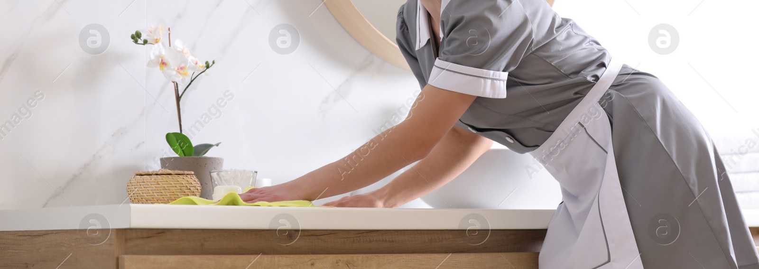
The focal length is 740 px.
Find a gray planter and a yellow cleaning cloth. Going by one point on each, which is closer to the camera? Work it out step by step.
Gray planter: at (197, 168), depth: about 166.4 cm
Yellow cleaning cloth: at (238, 200), depth: about 122.7 cm
Comparison: 122.7 < 166.4
Closer: yellow cleaning cloth
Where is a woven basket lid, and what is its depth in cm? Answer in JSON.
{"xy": [163, 172], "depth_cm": 153.8}
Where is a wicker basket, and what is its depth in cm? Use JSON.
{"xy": [161, 186], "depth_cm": 152.7}
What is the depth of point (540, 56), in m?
1.39
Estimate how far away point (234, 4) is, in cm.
187.8
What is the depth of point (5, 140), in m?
1.61
